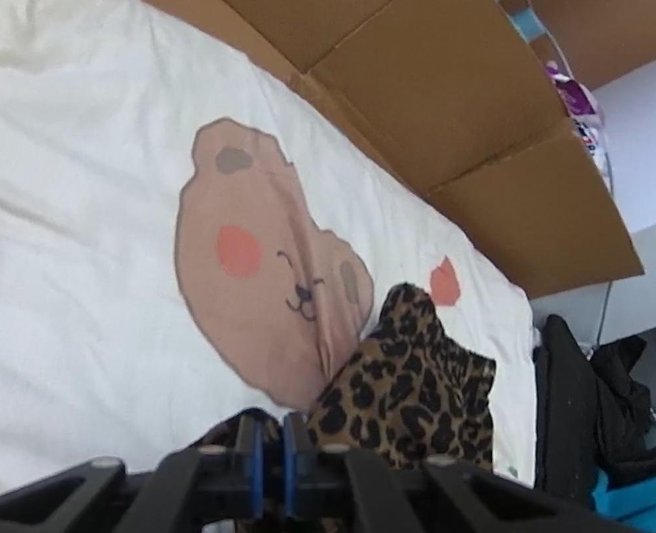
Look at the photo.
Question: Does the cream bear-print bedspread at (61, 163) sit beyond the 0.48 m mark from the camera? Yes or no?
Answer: No.

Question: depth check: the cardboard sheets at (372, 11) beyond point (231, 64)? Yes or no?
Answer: Yes.

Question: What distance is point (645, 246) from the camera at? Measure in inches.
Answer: The depth is 22.1 in.

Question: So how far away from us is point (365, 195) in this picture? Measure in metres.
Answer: About 0.461 m.

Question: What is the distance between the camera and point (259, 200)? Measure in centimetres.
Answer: It's 34.0 cm away.

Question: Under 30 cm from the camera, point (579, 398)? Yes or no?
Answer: No.

